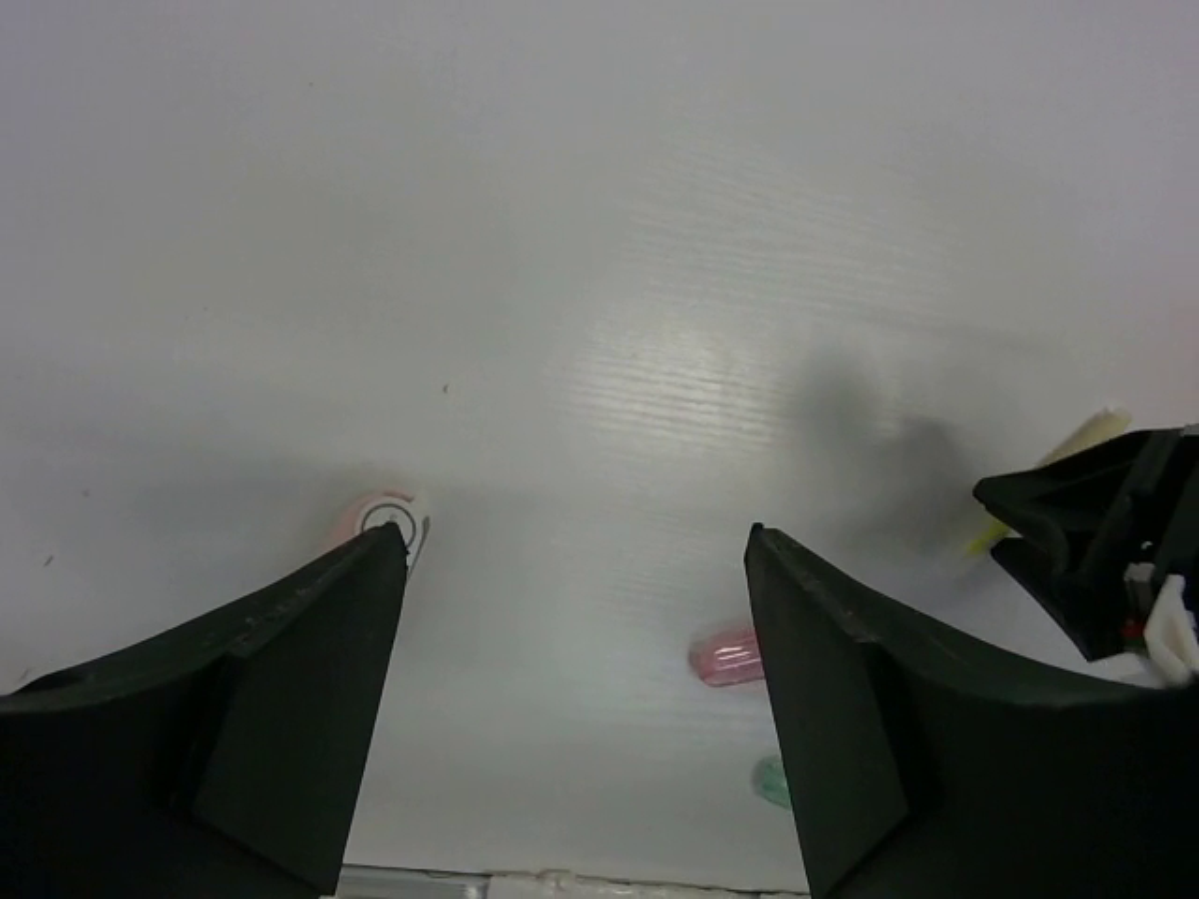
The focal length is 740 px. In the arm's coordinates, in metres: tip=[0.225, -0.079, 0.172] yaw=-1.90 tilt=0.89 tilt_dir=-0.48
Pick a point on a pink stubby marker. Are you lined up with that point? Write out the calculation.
Pink stubby marker: pixel (725, 660)
Going straight down, the gripper lands at: (514, 494)
Gap right in the image ≈ 0.093 m
Gap up in the image ≈ -0.076 m
Image right, in the arm's axes = (cos(yaw), sin(yaw)) = (cos(-1.90), sin(-1.90)) = (-0.323, -0.946)
Image up, in the arm's axes = (-sin(yaw), cos(yaw)) = (0.946, -0.323)
Move = gap right × image right + gap up × image up = 0.093 × (-0.323, -0.946) + (-0.076) × (0.946, -0.323) = (-0.102, -0.063) m
Target = tip + move = (0.225, -0.079) + (-0.102, -0.063) = (0.123, -0.142) m
Length of the move = √((-0.102)² + (-0.063)²) = 0.120 m
Lined up (within 0.02 m)? 0.120 ≥ 0.02, so no
